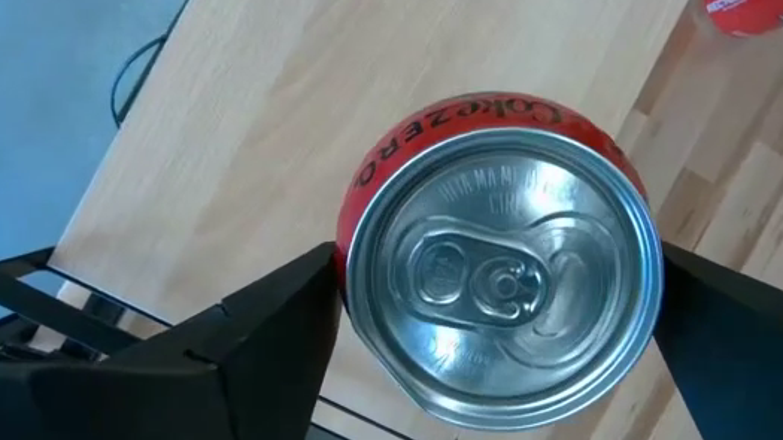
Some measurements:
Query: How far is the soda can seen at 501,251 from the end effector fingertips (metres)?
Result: 0.030 m
